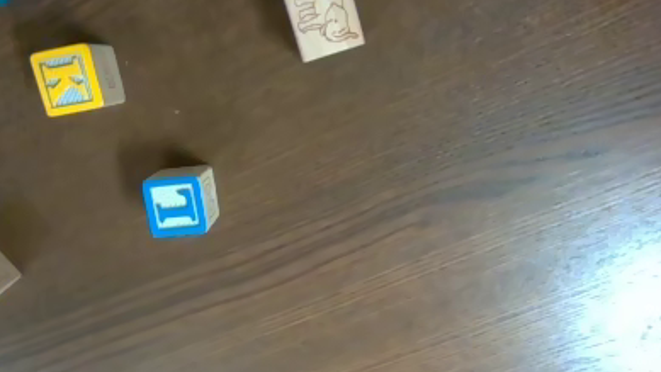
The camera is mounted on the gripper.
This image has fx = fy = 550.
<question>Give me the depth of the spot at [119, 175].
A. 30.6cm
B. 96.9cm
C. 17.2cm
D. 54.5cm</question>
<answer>A. 30.6cm</answer>
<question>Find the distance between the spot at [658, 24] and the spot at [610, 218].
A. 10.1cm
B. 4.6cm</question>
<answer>A. 10.1cm</answer>
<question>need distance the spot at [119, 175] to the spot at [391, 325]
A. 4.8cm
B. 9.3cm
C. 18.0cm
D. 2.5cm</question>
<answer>C. 18.0cm</answer>
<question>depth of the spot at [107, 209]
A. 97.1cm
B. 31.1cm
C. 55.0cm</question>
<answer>B. 31.1cm</answer>
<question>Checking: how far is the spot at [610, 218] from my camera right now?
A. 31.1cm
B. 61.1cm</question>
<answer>A. 31.1cm</answer>
